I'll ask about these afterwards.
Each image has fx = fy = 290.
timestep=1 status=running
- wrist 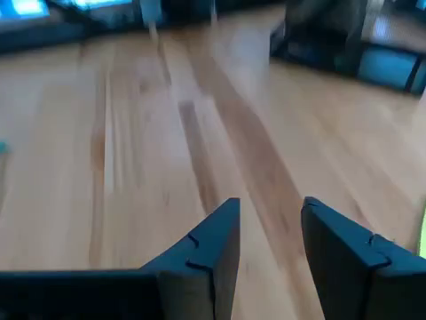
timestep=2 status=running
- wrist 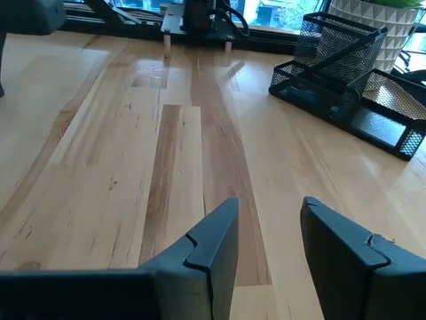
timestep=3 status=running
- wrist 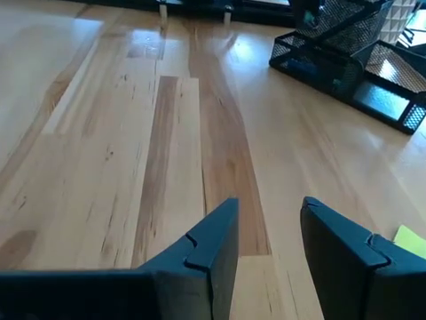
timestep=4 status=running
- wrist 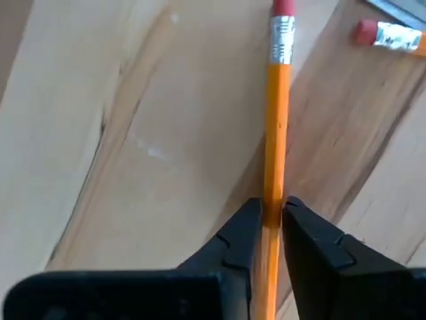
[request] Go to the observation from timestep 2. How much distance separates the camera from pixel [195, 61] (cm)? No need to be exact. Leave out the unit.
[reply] 47
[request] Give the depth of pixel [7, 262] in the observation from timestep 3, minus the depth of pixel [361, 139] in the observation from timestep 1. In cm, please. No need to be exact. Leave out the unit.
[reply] -12
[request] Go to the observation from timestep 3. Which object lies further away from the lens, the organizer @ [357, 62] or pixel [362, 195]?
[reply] organizer @ [357, 62]
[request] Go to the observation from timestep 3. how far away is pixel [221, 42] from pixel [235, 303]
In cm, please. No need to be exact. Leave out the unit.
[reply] 37
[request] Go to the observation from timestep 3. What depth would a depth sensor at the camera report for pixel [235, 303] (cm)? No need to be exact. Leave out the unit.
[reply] 16
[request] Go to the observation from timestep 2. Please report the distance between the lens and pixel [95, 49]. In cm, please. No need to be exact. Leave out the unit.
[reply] 46
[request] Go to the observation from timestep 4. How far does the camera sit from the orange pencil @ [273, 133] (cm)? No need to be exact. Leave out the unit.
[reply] 10
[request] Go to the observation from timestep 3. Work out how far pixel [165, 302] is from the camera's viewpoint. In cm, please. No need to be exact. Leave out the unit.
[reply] 4
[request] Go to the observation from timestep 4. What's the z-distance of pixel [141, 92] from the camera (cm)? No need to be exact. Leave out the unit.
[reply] 10
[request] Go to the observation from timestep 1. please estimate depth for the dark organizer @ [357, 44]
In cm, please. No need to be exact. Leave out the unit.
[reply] 35
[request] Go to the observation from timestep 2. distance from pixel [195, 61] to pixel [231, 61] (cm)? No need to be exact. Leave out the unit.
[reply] 6
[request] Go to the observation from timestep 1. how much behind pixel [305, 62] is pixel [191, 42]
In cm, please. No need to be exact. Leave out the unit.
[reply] 9
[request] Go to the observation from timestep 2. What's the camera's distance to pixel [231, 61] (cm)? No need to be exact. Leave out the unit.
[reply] 48
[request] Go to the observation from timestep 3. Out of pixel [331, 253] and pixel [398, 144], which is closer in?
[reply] pixel [331, 253]
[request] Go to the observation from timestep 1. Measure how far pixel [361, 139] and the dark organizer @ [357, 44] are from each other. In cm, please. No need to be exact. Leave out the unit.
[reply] 14
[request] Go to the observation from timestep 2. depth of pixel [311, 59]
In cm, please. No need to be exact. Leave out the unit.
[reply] 40
